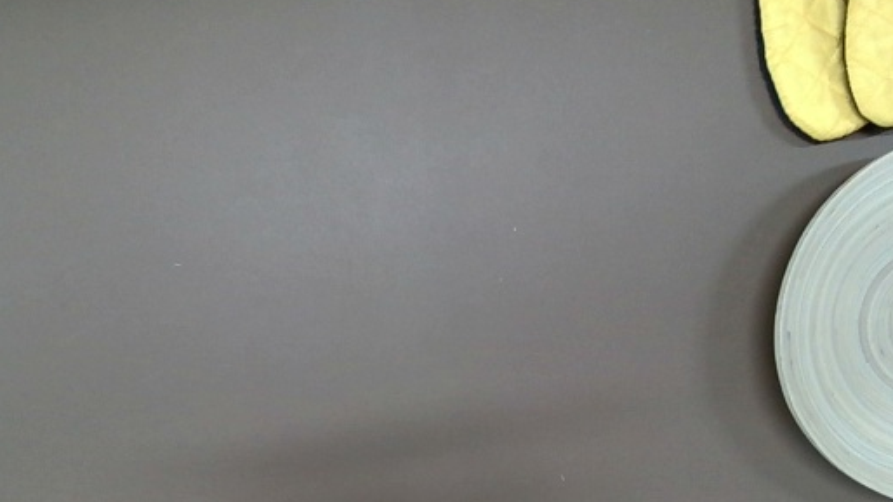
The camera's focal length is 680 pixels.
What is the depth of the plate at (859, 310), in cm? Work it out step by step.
Real size ≈ 25.3 cm
Edges: (858, 172), (858, 480)
Size in the image = 480 − 172 = 308 px
Distance = focal length × real size / size in the image = 680 × 25.3 / 308 = 55.9 cm
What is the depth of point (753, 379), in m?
0.567
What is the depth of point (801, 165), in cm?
55.1
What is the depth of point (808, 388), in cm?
55.3
